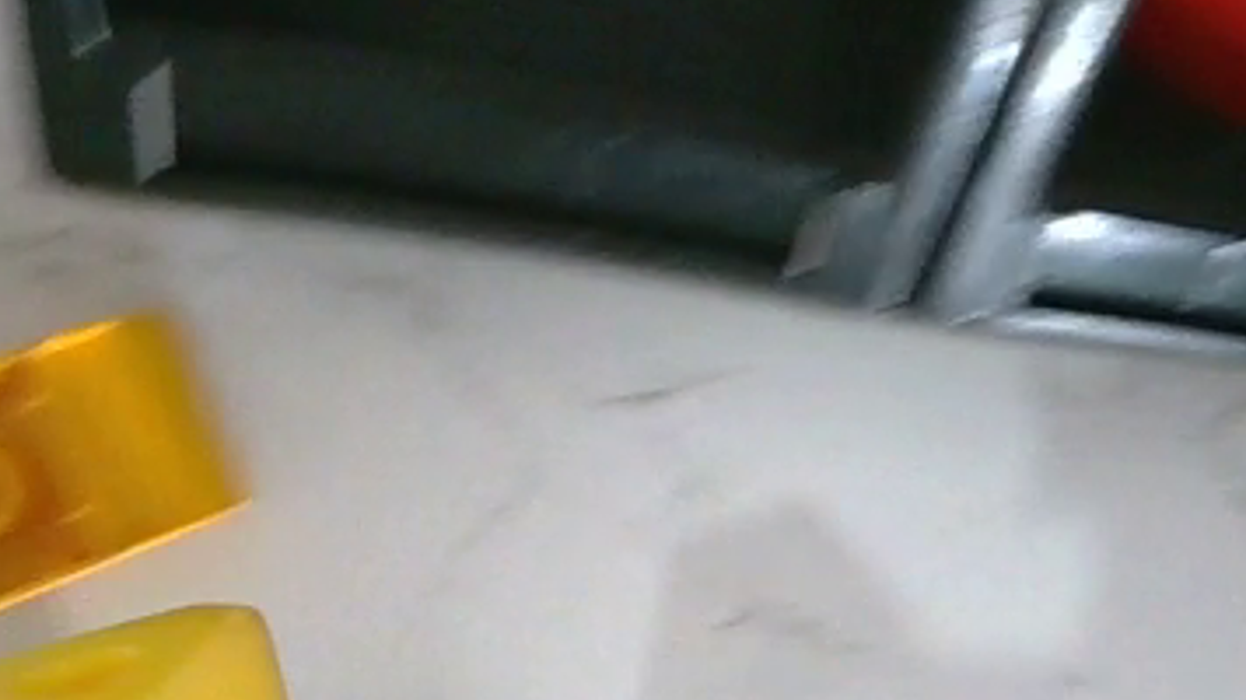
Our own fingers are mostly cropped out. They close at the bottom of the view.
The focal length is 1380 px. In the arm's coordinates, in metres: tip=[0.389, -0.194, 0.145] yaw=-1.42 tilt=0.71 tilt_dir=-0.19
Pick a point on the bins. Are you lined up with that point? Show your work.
Bins: at (540, 145)
Spot straight below the gripper: (576, 560)
Error right in the image ≈ -0.011 m
Error up in the image ≈ 0.058 m
Image right, in the arm's axes = (cos(yaw), sin(yaw)) = (cos(-1.42), sin(-1.42)) = (0.150, -0.989)
Image up, in the arm's axes = (-sin(yaw), cos(yaw)) = (0.989, 0.150)
Move = error right · image right + error up · image up = -0.011 · (0.150, -0.989) + 0.058 · (0.989, 0.150) = (0.056, 0.020) m
Goal = tip + move = (0.389, -0.194) + (0.056, 0.020) = (0.445, -0.174) m
Length of the move = √(0.056² + 0.020²) = 0.059 m
Lined up (within 0.02 m)? 0.059 ≥ 0.02, so no
